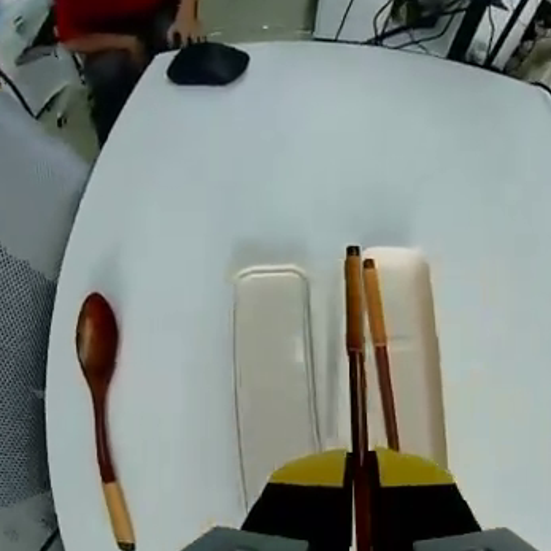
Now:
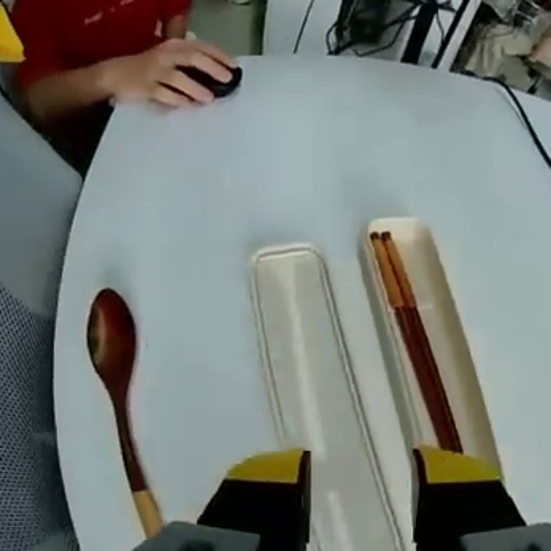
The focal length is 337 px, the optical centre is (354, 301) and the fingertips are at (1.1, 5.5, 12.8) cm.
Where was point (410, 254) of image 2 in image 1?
[398, 290]
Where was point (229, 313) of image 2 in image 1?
[206, 329]
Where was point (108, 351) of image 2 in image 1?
[92, 351]
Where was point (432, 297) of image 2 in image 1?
[416, 341]
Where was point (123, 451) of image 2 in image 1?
[97, 444]
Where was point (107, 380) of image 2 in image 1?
[89, 376]
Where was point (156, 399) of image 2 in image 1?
[133, 399]
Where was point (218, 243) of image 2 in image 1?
[205, 254]
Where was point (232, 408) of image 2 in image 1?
[198, 421]
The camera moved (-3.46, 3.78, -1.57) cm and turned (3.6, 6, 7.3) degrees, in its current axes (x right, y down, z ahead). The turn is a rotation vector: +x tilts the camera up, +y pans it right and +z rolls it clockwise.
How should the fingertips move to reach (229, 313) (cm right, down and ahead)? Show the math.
In image 1: (206, 329)
Lens distortion: too large to triangulate
Depth ≈ 21.5 cm
Right of the camera ≈ -8.4 cm
Down from the camera ≈ 0.8 cm
Offset = (right, down, depth) - fingertips = (-8.4, 0.8, 21.5) - (1.1, 5.5, 12.8) = (-9.5, -4.7, 8.7) cm
If I closed now, would that point be between the fingertips? no
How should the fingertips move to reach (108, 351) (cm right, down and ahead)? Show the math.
In image 1: (92, 351)
Lens distortion: too large to triangulate
Depth ≈ 17.3 cm
Right of the camera ≈ -15.8 cm
Down from the camera ≈ 3.2 cm
Offset = (right, down, depth) - fingertips = (-15.8, 3.2, 17.3) - (1.1, 5.5, 12.8) = (-16.9, -2.3, 4.5) cm
If I closed now, would that point be between the fingertips? no
